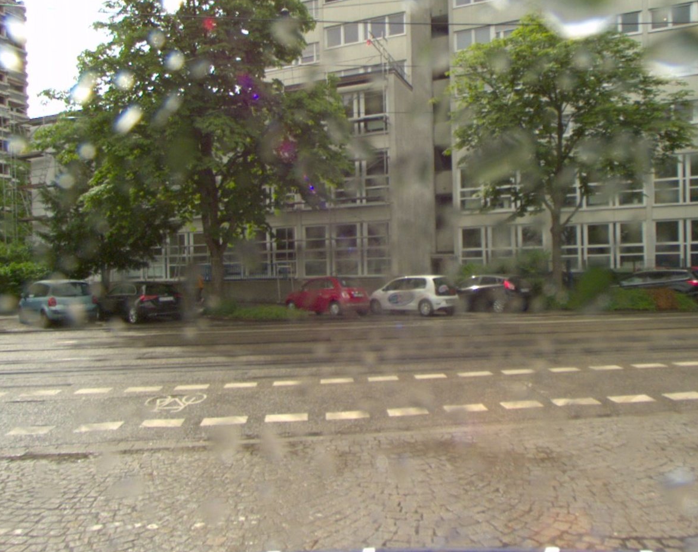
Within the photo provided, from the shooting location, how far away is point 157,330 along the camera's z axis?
17.8 m

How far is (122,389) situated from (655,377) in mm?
8370

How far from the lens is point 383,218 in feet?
94.2

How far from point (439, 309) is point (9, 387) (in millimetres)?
13157

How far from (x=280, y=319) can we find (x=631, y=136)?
53.9 feet

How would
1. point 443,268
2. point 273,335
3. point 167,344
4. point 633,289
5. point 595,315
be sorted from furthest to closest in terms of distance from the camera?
point 443,268
point 633,289
point 595,315
point 273,335
point 167,344

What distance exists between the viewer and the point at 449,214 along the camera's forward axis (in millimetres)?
38534

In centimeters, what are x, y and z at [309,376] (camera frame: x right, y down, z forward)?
(-62, 168, 909)

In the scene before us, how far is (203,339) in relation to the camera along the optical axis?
47.2ft

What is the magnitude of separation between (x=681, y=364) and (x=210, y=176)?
56.0 feet

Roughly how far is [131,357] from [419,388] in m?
6.71

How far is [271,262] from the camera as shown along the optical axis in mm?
30960

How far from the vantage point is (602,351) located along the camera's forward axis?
10707 mm

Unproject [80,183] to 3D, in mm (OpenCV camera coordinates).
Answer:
(-10869, -3765, 22650)

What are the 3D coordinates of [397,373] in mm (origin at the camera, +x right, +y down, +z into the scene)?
(846, 1652, 9135)

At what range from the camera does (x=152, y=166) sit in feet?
56.5

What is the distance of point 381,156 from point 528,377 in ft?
71.1

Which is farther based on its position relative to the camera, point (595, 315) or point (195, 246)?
point (195, 246)

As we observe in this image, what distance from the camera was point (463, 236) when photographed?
110 ft

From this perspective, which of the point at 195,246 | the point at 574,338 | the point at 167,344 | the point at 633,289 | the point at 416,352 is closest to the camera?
the point at 416,352

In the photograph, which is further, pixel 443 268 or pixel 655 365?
pixel 443 268

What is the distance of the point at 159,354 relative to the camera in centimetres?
1202
